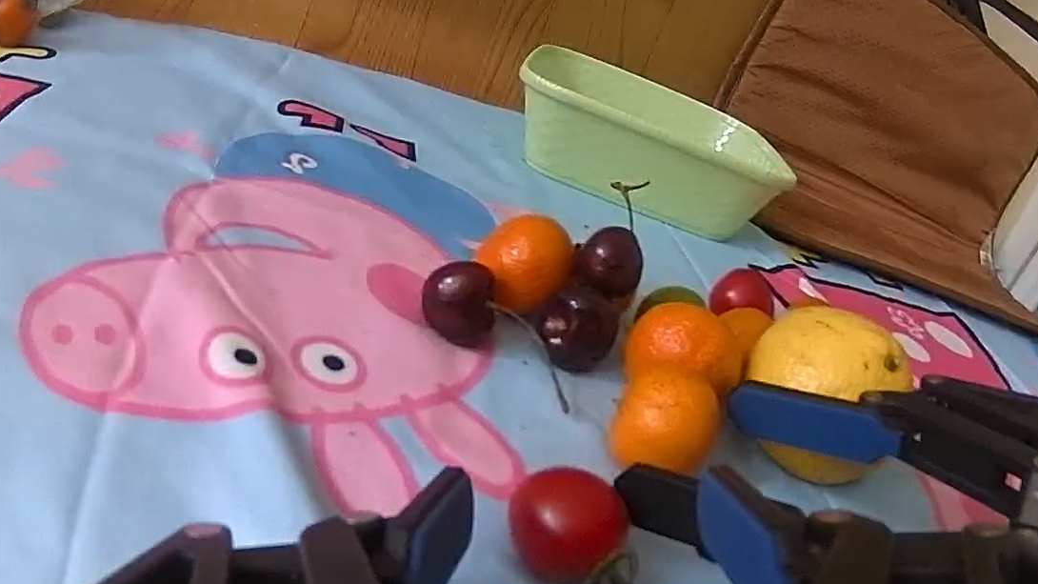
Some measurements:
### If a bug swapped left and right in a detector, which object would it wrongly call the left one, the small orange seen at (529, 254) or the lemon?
the lemon

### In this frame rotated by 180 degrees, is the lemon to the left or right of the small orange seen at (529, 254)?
left

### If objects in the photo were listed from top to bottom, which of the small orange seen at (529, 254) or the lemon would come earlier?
the small orange

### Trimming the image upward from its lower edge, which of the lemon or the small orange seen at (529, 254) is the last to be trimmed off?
the small orange

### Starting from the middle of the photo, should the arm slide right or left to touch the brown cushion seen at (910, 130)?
right

